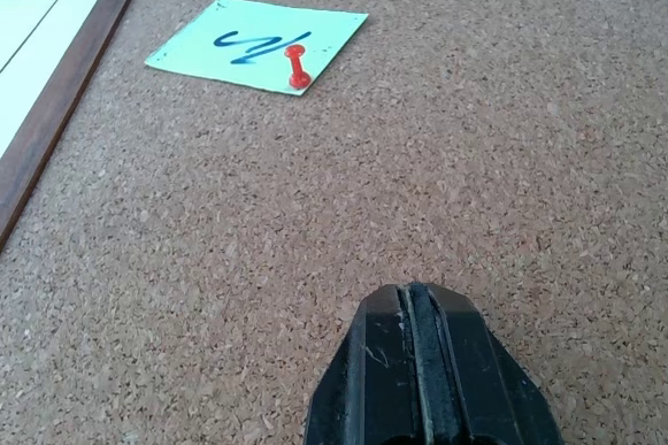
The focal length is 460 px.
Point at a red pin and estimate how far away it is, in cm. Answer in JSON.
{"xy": [298, 67], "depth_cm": 15.8}
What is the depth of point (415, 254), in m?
0.118
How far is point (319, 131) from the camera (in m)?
0.149
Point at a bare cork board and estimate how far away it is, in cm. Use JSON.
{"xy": [552, 159], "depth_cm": 12.8}
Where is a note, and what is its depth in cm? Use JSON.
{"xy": [254, 44], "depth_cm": 18.2}
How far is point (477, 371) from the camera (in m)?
0.066
